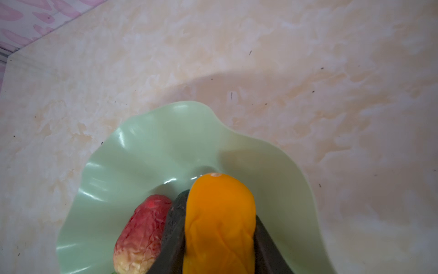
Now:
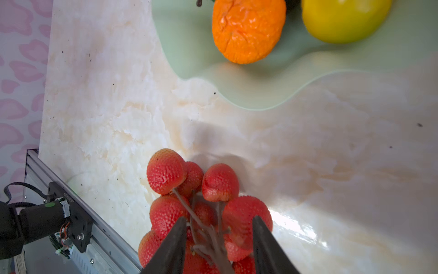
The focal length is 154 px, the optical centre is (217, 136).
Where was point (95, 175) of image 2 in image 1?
out of view
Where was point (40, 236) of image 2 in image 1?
out of view
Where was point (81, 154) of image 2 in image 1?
out of view
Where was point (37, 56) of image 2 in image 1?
out of view
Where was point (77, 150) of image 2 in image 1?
out of view
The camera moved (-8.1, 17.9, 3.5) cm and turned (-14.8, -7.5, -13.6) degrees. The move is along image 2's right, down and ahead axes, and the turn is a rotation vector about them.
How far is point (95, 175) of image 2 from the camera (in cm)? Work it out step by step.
In image 1: out of view, so can't triangulate
Depth by eye ≈ 30.5 cm
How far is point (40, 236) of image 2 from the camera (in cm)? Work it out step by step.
In image 1: out of view, so can't triangulate
Depth by eye ≈ 29.4 cm
